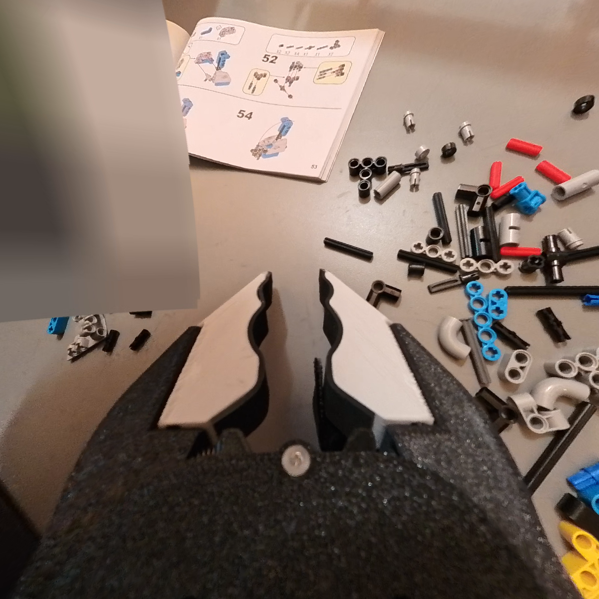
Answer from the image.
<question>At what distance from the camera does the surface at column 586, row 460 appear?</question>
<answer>10.5 cm</answer>
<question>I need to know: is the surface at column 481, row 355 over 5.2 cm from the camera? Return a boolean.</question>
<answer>true</answer>
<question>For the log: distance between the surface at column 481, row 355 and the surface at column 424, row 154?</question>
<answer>11.9 cm</answer>
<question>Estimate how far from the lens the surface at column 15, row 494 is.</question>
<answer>17.9 cm</answer>
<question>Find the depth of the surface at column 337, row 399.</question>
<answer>7.0 cm</answer>
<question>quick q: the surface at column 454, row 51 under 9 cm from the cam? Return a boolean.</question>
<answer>false</answer>
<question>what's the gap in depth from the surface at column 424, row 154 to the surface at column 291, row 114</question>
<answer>3.7 cm</answer>
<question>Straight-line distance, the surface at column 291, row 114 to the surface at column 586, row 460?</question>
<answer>25.6 cm</answer>
